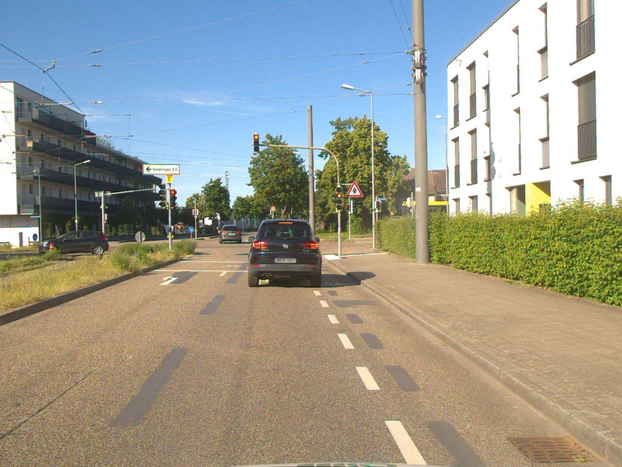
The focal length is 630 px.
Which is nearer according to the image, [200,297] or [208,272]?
[200,297]

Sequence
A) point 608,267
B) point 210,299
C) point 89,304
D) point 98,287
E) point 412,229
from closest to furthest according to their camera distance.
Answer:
point 608,267 < point 89,304 < point 210,299 < point 98,287 < point 412,229

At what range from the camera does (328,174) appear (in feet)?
197

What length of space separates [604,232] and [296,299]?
19.4 feet

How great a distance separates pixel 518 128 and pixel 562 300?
1395 centimetres

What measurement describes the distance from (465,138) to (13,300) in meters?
23.0

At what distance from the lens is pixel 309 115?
206ft

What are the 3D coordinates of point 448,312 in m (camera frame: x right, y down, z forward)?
(2.22, 1.22, 10.16)

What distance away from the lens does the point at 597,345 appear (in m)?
7.21

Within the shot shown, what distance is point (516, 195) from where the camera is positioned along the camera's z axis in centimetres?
2468

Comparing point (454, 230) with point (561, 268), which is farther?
point (454, 230)

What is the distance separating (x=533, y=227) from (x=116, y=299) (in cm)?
880

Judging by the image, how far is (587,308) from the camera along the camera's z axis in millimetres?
9950

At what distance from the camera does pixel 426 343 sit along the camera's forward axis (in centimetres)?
828

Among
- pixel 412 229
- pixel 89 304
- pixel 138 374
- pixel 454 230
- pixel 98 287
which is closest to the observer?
pixel 138 374

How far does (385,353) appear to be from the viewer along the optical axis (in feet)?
25.2

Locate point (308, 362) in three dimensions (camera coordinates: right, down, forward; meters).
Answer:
(-0.03, 1.39, 7.13)

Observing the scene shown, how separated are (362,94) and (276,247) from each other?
1050cm

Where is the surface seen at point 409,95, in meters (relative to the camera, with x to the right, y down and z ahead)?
(3.49, -4.64, 22.17)

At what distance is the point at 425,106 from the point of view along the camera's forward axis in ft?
72.7

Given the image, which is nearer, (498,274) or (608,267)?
(608,267)

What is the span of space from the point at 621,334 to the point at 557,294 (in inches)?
171

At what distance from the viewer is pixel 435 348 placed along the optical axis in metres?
8.11
